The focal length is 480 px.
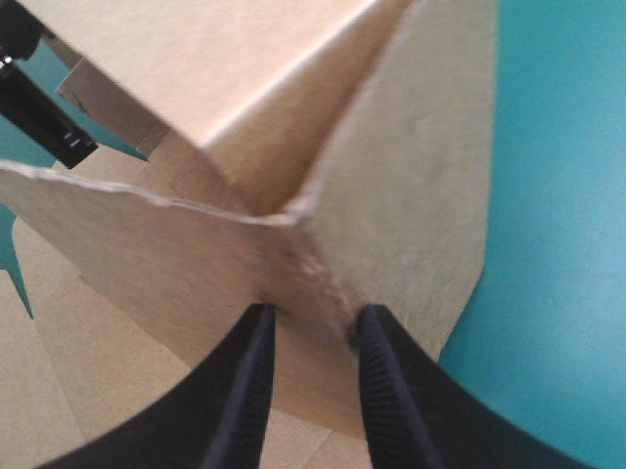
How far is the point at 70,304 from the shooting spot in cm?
39.7

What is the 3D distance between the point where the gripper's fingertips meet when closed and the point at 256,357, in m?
0.032

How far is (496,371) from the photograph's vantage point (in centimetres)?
23.3

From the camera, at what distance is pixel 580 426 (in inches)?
8.33

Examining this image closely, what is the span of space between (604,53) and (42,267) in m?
0.448

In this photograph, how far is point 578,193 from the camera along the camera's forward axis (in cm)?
24.1

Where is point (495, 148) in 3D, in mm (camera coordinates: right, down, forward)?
(100, -35, 265)

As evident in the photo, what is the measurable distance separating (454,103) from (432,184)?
2.2 centimetres

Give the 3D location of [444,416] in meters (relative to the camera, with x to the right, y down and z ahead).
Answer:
(0.020, 0.031, 0.073)

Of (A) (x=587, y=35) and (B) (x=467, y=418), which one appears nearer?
(B) (x=467, y=418)

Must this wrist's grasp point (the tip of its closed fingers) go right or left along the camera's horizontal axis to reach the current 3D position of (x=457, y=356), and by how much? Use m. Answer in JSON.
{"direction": "right", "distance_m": 0.072}

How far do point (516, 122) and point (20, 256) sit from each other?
0.431 m

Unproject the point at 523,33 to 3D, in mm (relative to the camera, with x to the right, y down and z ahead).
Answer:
(122, -103, 282)

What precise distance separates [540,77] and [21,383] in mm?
435

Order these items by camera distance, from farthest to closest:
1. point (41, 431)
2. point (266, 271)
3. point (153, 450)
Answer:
point (41, 431) > point (266, 271) > point (153, 450)

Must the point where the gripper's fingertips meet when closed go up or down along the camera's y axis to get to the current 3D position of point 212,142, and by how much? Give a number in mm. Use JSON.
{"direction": "up", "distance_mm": 45}

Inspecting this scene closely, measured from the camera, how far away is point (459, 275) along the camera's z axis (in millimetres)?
202

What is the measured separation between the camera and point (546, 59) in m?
0.271

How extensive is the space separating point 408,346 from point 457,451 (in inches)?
1.32

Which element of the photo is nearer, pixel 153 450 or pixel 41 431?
pixel 153 450

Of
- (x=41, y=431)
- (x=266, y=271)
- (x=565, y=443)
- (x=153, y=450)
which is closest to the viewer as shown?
(x=153, y=450)

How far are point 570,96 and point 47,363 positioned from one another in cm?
41.3

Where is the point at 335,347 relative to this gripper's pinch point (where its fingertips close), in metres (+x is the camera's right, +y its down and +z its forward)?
(0.005, 0.003, 0.003)

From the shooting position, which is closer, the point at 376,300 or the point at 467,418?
the point at 467,418

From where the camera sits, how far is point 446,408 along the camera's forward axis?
75mm

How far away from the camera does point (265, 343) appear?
3.99 inches

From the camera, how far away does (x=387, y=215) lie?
4.52 inches
